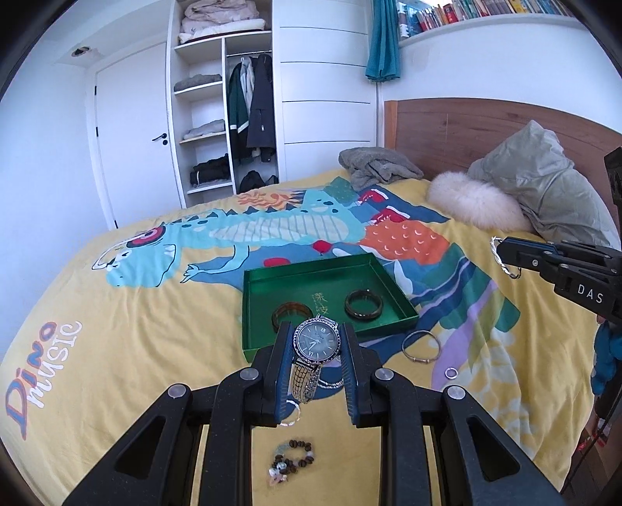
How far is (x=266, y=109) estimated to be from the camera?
4.329 feet

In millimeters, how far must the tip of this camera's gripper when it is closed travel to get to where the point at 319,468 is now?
228

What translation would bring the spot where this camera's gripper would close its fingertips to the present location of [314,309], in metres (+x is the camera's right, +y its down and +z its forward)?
(-0.003, 0.049, 0.324)

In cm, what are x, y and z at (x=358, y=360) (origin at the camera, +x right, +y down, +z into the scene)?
(1.6, 3.6, 8.4)

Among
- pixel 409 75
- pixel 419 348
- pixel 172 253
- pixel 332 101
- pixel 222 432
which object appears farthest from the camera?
pixel 332 101

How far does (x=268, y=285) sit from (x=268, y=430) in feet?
1.027

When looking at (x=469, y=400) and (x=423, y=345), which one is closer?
(x=469, y=400)

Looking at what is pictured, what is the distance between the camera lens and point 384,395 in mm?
68

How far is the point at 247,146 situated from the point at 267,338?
1.427 metres

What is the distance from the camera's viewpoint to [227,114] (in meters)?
1.312

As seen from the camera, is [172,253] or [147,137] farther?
[147,137]

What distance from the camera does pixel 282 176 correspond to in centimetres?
156.7

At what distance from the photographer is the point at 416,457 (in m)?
0.040

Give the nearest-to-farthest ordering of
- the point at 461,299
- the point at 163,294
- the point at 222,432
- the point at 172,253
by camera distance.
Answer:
the point at 222,432, the point at 461,299, the point at 163,294, the point at 172,253

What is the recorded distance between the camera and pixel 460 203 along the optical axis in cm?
53.1

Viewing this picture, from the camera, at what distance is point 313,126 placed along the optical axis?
56.32 inches

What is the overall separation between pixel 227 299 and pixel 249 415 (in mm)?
447

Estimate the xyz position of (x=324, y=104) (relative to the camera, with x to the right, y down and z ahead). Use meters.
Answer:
(0.056, -1.090, 1.359)

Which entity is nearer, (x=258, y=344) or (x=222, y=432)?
(x=222, y=432)

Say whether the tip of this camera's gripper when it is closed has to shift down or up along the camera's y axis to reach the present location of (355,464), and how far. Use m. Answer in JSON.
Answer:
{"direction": "down", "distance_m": 0.210}

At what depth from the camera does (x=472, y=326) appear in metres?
0.363

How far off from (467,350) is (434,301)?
0.129 metres

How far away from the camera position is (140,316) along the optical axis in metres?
0.416

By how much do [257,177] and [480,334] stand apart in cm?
176.2

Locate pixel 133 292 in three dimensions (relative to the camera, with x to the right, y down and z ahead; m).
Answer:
(-0.468, 0.070, 0.481)

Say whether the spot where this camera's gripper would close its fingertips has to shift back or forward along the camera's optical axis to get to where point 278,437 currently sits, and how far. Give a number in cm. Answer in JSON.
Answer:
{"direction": "forward", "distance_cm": 12.0}

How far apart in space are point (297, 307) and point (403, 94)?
1445mm
